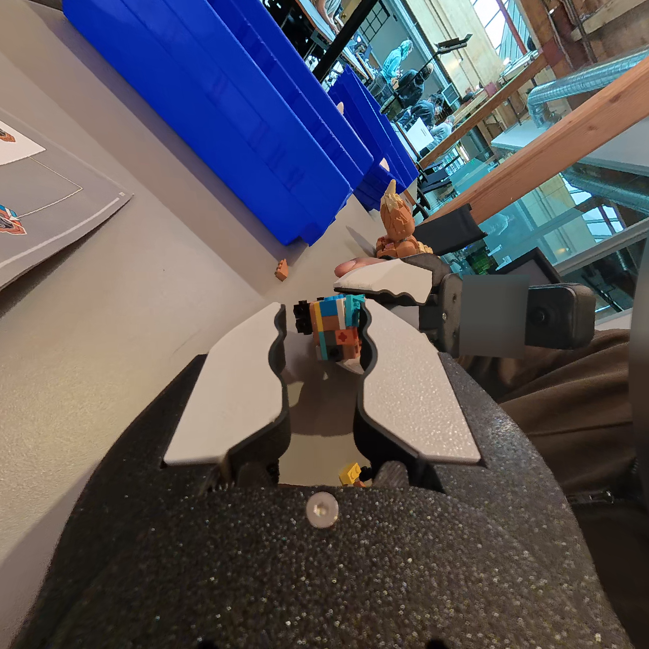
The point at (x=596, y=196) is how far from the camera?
around 148 inches
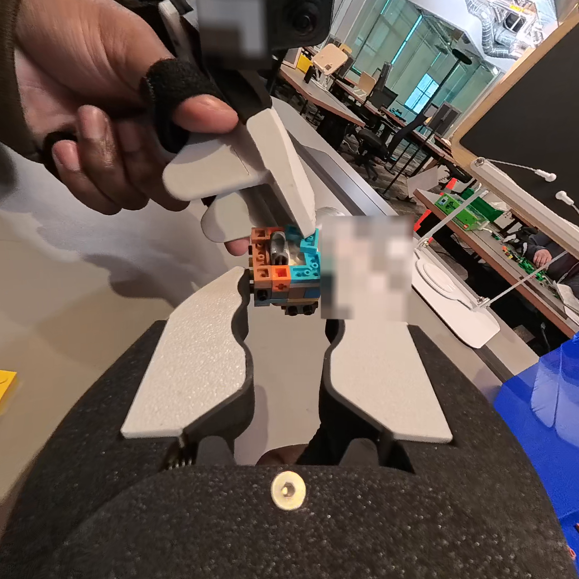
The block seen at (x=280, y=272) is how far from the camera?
around 5 inches
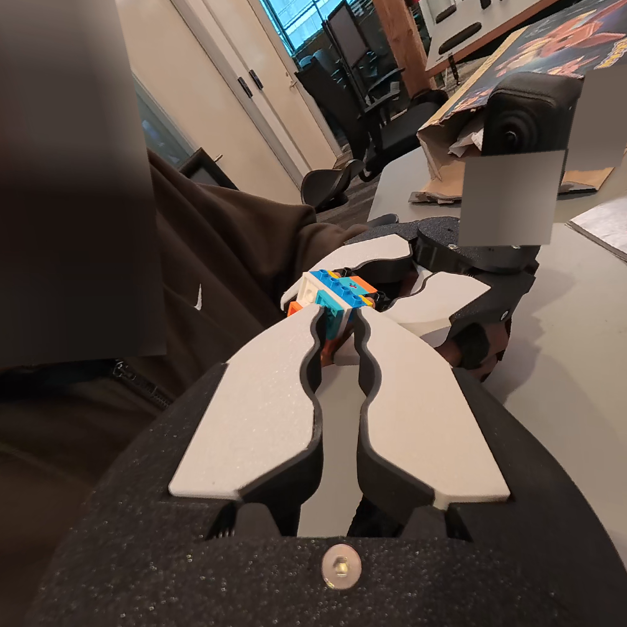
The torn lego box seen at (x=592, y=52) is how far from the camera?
around 14 inches
